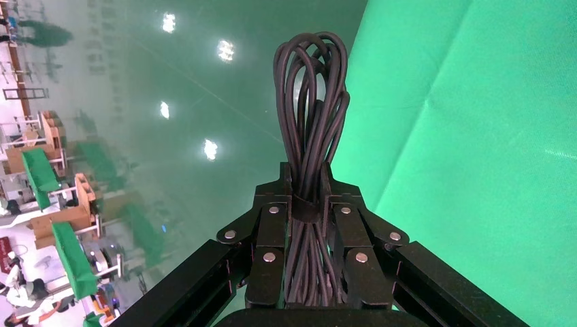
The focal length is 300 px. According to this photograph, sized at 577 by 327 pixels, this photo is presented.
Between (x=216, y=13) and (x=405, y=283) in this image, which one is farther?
(x=216, y=13)

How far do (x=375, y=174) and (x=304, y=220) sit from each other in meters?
0.266

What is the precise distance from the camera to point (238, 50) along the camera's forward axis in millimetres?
513

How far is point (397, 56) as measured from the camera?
0.340 metres

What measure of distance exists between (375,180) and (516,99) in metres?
0.178

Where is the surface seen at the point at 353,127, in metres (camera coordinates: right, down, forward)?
(0.087, -0.053, 0.402)

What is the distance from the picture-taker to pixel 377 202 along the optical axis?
409 millimetres

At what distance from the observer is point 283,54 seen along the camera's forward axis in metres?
0.146

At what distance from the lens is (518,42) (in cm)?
26.8

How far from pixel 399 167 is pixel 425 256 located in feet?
0.967

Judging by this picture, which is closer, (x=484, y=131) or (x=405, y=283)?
(x=405, y=283)

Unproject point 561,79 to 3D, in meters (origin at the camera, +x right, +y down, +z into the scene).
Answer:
(0.237, -0.077, 0.256)

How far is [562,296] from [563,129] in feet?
0.558

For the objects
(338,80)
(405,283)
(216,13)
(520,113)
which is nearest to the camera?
(405,283)

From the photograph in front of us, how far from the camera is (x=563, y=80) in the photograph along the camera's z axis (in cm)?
25.6

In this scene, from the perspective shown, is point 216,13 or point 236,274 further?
point 216,13

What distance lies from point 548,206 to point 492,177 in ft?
0.172

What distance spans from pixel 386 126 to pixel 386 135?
1.1cm

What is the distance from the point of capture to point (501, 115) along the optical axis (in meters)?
0.291

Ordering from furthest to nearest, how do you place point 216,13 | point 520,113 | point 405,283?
1. point 216,13
2. point 520,113
3. point 405,283

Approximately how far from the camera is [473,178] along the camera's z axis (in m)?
0.322

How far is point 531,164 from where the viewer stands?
0.285 meters

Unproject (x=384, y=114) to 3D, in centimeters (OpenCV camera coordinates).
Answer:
(11.9, -6.6, 36.8)
